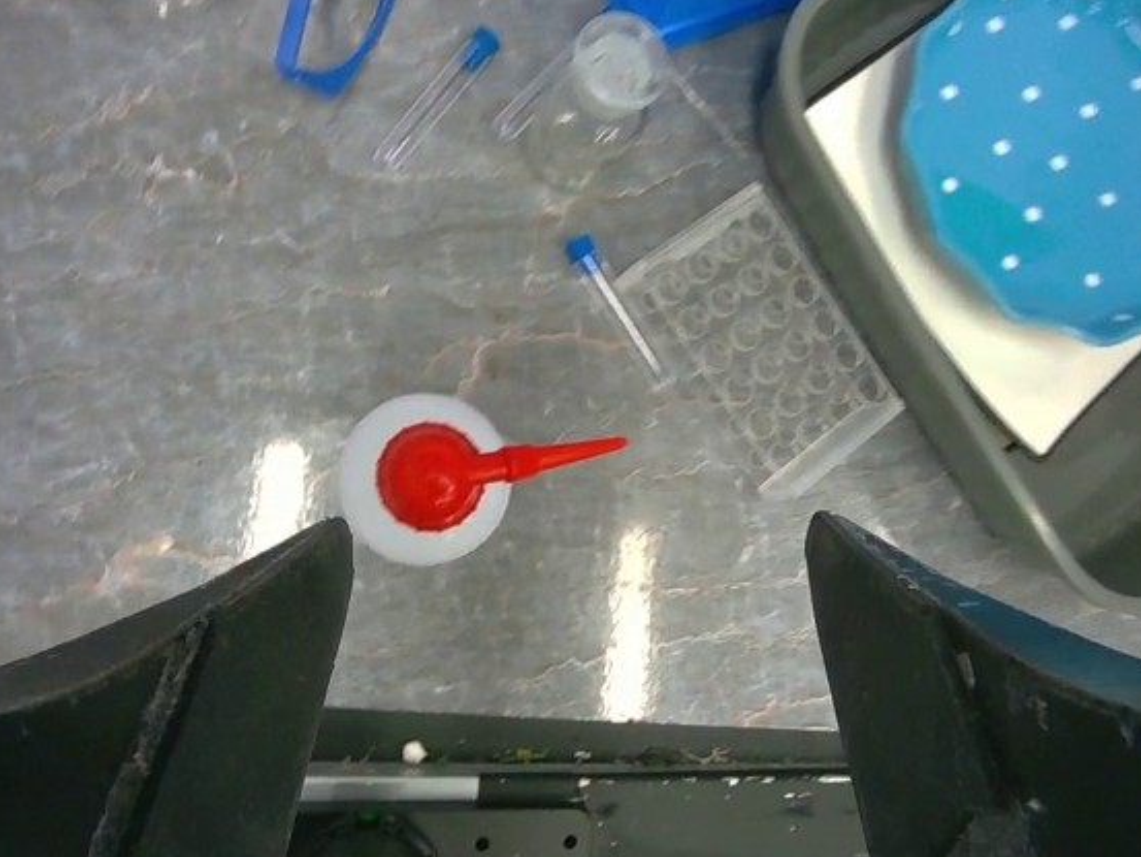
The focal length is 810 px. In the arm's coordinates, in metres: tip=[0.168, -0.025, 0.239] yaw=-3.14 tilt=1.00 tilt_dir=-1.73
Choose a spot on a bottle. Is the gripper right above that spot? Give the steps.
Bottle: pixel (426, 469)
Spot straight below the gripper: (493, 523)
Error right in the image: about -0.024 m
Error up in the image: about 0.016 m
Image right, in the arm's axes = (cos(yaw), sin(yaw)) = (cos(-3.14), sin(-3.14)) = (-1.000, -0.002)
Image up, in the arm's axes = (-sin(yaw), cos(yaw)) = (0.002, -1.000)
Move = error right * image right + error up * image up = -0.024 * (-1.000, -0.002) + 0.016 * (0.002, -1.000) = (0.024, -0.016) m
New position = tip + move = (0.168, -0.025) + (0.024, -0.016) = (0.192, -0.041) m
Length of the move = sqrt(0.024^2 + (-0.016)^2) = 0.029 m
Lined up (within 0.02 m)? 0.029 >= 0.02, so no
